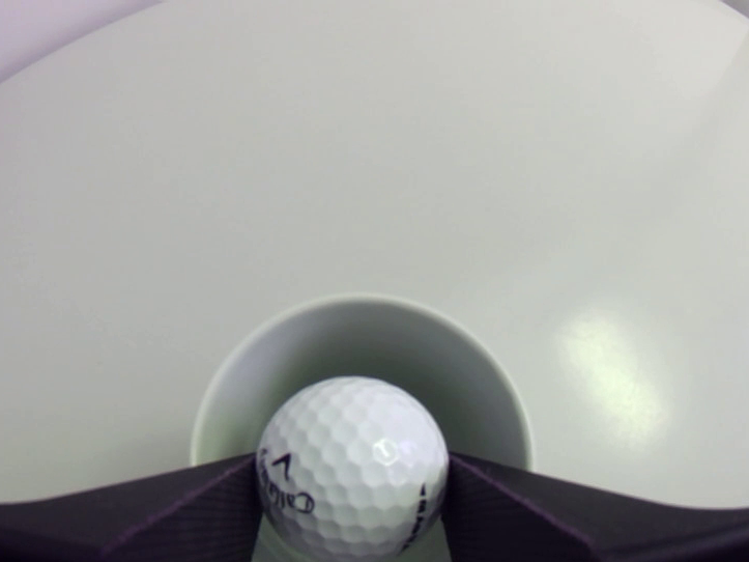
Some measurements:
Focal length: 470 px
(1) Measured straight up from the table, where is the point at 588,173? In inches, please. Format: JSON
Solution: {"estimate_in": 0.0}
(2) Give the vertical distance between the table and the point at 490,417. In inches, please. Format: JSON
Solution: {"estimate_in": 2.2}
